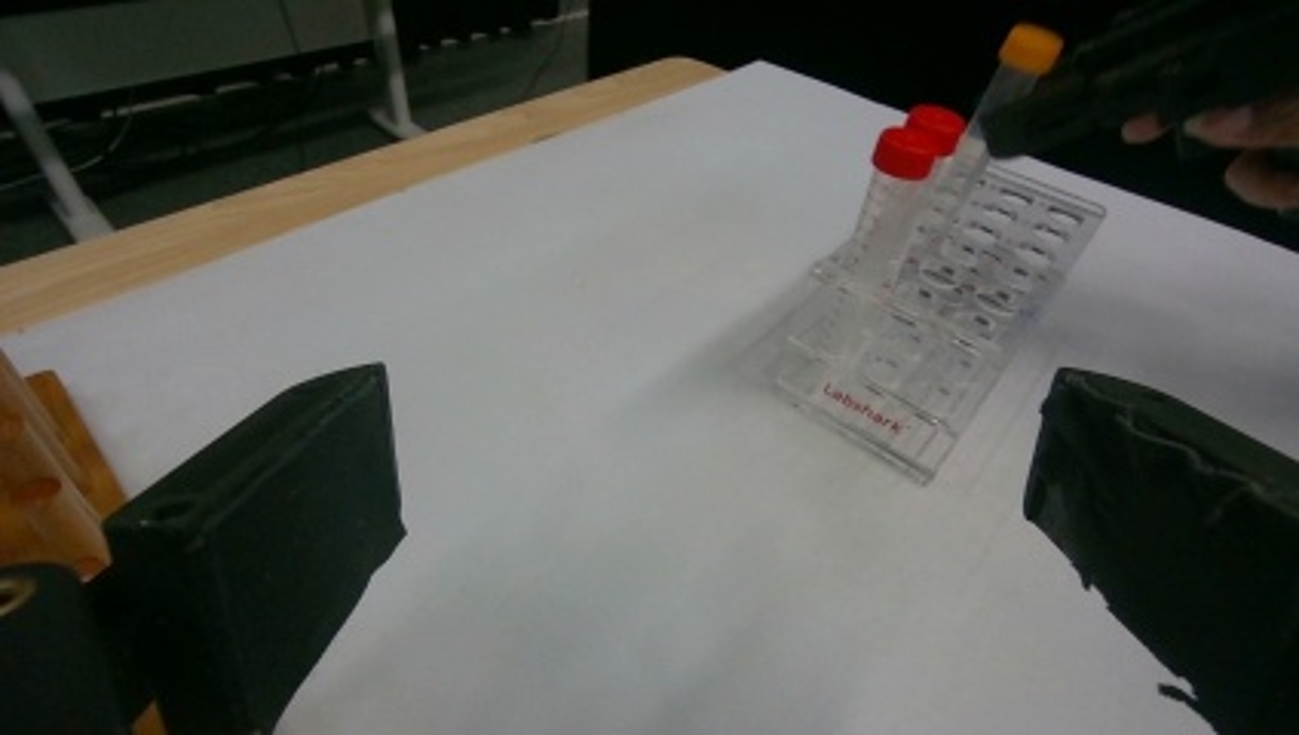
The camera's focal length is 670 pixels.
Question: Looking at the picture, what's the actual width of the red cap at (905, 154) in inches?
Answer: approx. 0.7 in

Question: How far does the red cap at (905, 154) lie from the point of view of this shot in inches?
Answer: approx. 8.9 in

